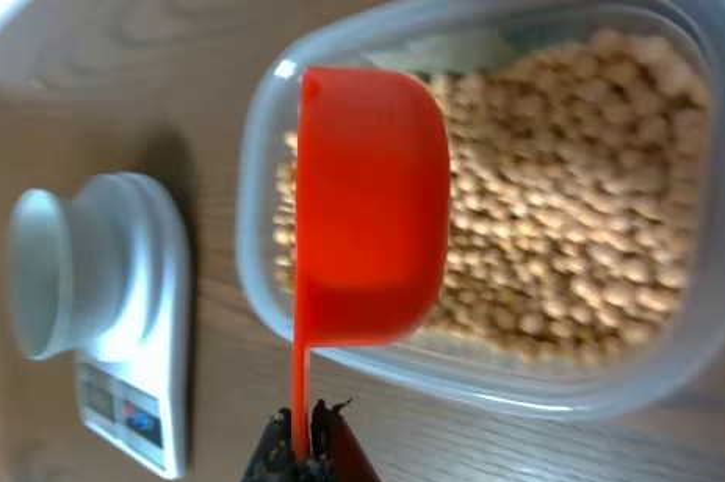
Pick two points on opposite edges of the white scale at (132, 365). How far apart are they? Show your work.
Physical span ≈ 21.8 cm
Edge pixels: (133, 174), (133, 456)
Span in pixels = 456 - 174 = 282 px
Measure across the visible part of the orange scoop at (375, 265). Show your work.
Physical span ≈ 2.9 cm
Edge pixels: (296, 264), (442, 266)
Span in pixels = sqrt((442 - 296)^2 + (266 - 264)^2) = 146 px
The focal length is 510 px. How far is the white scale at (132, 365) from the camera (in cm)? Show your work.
Depth = focal length * physical span / span in pixels = 510 * 21.8 / 282 = 39.4 cm
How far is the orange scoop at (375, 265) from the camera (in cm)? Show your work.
Depth = focal length * physical span / span in pixels = 510 * 2.9 / 146 = 10.1 cm
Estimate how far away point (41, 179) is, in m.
0.58
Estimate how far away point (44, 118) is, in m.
0.57
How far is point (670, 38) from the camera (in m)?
0.12
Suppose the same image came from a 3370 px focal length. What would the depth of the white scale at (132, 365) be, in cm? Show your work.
Depth = focal length * physical span / span in pixels = 3370 * 21.8 / 282 = 260.5 cm
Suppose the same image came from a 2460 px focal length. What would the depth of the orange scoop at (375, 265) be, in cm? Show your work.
Depth = focal length * physical span / span in pixels = 2460 * 2.9 / 146 = 48.9 cm
